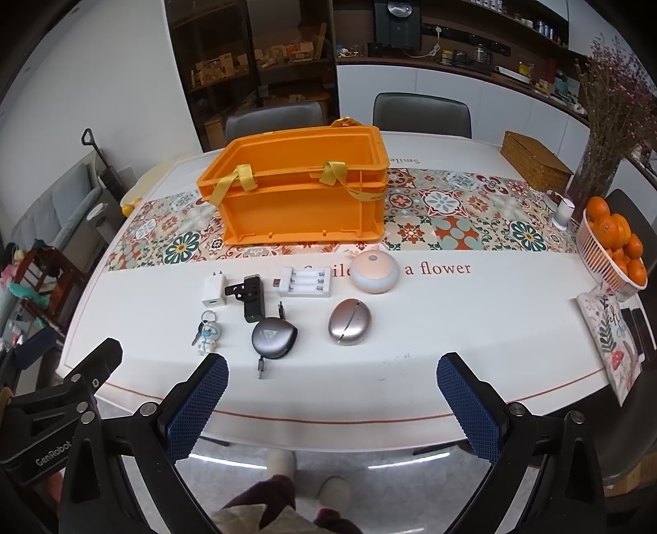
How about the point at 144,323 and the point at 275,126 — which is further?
the point at 275,126

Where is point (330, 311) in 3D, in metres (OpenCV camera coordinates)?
(-0.002, 0.039, 0.352)

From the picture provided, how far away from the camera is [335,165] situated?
0.299 meters

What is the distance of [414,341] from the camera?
31.5 cm

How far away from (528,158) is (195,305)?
0.915m

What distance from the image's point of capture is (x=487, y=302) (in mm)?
337

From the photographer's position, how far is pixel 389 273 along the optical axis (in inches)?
13.69

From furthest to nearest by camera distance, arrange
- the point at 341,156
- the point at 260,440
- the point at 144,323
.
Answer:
the point at 341,156, the point at 144,323, the point at 260,440

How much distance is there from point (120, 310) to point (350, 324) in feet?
1.493

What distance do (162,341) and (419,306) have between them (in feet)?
1.320

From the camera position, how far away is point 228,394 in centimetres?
28.6

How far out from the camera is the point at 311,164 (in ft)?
1.567

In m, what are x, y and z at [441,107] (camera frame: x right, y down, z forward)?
(0.394, -0.639, 0.694)

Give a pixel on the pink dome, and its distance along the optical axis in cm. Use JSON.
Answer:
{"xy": [375, 272], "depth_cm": 34.7}

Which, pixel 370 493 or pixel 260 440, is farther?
pixel 370 493

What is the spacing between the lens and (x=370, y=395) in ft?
0.911

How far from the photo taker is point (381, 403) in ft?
0.888

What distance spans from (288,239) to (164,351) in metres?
0.280
